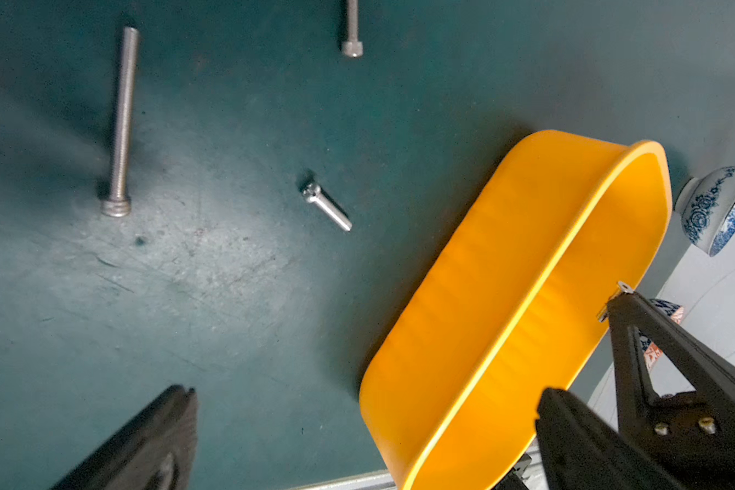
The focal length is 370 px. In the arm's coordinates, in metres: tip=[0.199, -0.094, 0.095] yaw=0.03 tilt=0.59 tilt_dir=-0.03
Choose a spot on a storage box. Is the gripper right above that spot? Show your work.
Storage box: at (501, 282)
Where the gripper would land: (259, 245)
Error right in the image ≈ 0.104 m
Error up in the image ≈ -0.033 m
Image right, in the arm's axes = (cos(yaw), sin(yaw)) = (cos(0.03), sin(0.03)) = (1.000, 0.030)
Image up, in the arm's axes = (-sin(yaw), cos(yaw)) = (-0.030, 1.000)
Move = error right · image right + error up · image up = 0.104 · (1.000, 0.030) + (-0.033) · (-0.030, 1.000) = (0.105, -0.030) m
Target = tip + move = (0.199, -0.094) + (0.105, -0.030) = (0.304, -0.124) m
Length of the move = √(0.105² + (-0.030)²) = 0.109 m
Lined up (within 0.02 m)? 0.109 ≥ 0.02, so no
